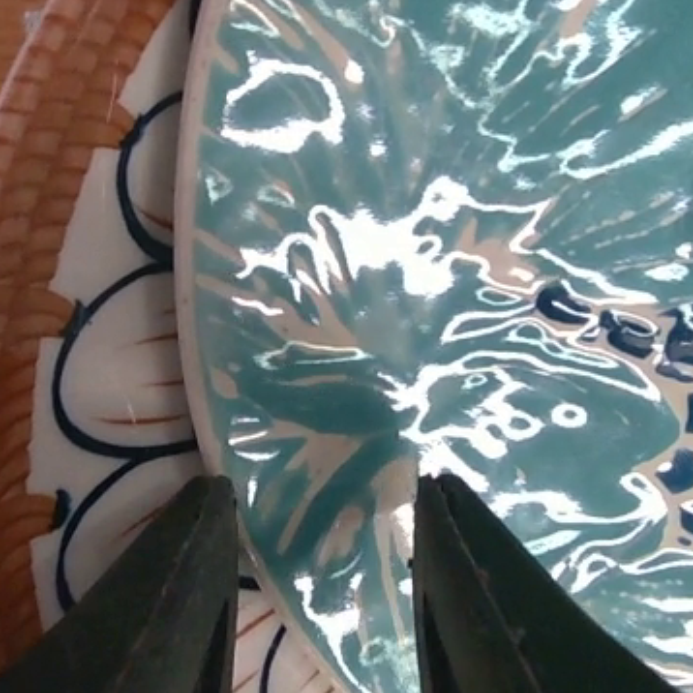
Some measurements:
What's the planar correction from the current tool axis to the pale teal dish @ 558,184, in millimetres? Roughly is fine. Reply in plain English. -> The end effector points straight at the pale teal dish @ 558,184 after shifting 33 millimeters right and 35 millimeters up.
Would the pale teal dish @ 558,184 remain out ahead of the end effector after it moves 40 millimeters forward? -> nope
